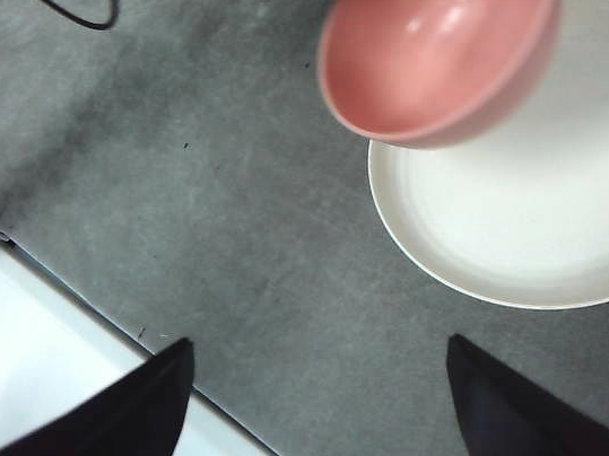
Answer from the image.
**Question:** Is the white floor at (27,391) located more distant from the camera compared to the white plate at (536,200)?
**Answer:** yes

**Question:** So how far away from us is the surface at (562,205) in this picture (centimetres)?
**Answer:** 29.4 centimetres

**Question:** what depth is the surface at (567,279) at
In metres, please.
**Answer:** 0.277 metres

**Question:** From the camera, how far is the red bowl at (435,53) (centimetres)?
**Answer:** 28.9 centimetres

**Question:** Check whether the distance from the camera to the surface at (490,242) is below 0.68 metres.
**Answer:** yes

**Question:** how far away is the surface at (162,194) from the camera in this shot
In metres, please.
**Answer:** 0.426 metres

